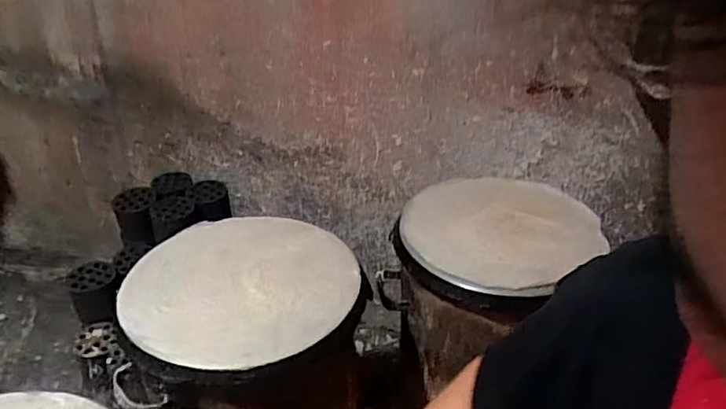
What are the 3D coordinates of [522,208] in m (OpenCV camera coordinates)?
(0.316, 0.009, 1.104)

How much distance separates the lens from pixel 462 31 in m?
1.43

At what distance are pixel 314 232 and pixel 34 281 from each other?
1.53 m

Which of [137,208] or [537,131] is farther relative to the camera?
[537,131]

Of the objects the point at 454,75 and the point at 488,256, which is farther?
the point at 454,75

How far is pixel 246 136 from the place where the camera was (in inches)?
67.11

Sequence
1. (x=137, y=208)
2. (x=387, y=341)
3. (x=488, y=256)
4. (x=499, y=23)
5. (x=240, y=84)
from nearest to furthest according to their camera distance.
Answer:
1. (x=488, y=256)
2. (x=137, y=208)
3. (x=499, y=23)
4. (x=240, y=84)
5. (x=387, y=341)

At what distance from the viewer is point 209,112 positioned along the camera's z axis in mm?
1663

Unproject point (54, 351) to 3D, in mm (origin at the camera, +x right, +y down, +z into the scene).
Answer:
(-984, 470, 1783)

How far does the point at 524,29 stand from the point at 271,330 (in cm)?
103.1

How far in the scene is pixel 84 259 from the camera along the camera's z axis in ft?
6.96

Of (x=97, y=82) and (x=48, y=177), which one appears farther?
(x=48, y=177)

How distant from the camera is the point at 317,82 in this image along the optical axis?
1.55m

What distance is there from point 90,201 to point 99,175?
0.383 feet

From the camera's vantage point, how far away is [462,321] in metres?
0.98

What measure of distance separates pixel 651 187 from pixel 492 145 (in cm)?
46.3

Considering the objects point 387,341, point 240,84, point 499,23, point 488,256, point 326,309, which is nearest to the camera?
point 326,309

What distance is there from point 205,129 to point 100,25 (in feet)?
1.32

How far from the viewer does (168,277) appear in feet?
3.00

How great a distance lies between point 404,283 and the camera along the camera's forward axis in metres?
1.10

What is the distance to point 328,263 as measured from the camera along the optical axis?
95.4 centimetres

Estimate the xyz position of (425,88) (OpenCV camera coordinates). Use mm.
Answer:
(170, -316, 1522)

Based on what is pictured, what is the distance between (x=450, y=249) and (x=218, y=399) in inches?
18.54
